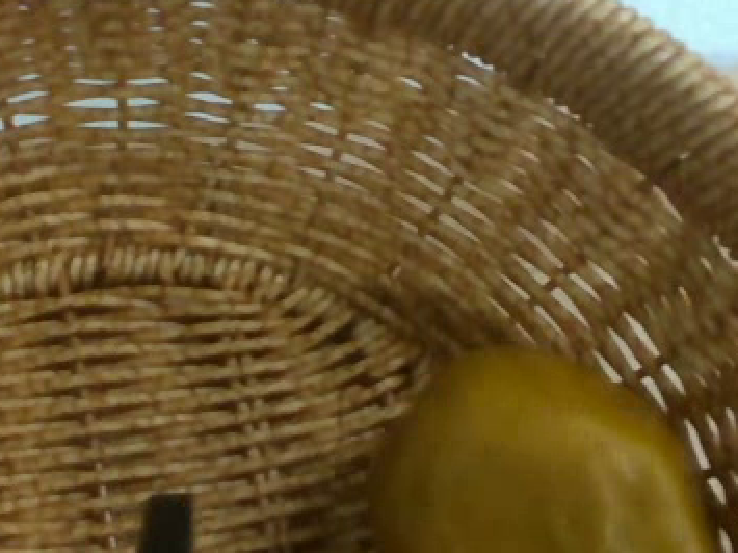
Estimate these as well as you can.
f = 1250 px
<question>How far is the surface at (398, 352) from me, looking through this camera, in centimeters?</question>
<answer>approx. 25.8 cm</answer>
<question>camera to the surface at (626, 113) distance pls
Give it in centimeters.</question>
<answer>approx. 21.1 cm</answer>
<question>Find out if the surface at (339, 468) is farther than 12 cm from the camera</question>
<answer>yes</answer>
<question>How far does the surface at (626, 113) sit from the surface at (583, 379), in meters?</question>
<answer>approx. 0.044 m</answer>
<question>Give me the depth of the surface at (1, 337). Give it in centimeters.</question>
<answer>approx. 25.3 cm</answer>
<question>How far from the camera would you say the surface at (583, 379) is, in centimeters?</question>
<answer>approx. 20.7 cm</answer>
